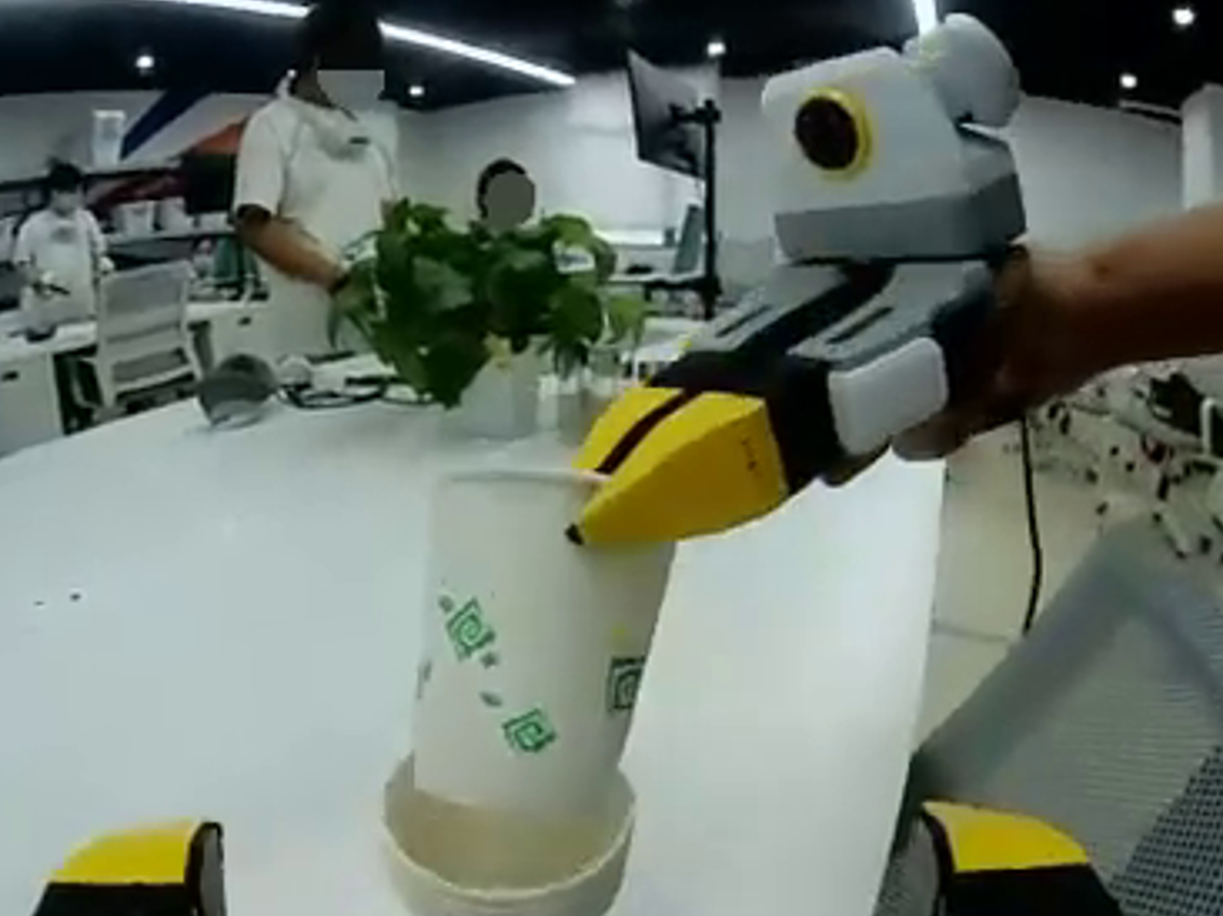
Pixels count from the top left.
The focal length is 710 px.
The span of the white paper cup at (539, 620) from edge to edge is 6 centimetres.
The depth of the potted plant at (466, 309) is 79 centimetres.
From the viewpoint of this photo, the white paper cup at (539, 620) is 16 centimetres away.
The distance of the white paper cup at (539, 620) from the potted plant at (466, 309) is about 67 centimetres.
